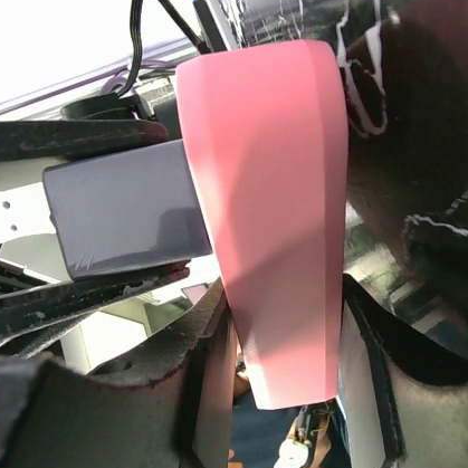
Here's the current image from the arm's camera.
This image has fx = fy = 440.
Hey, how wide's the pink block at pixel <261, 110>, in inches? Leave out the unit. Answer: 1.1
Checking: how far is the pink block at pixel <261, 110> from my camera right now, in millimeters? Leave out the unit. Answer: 77
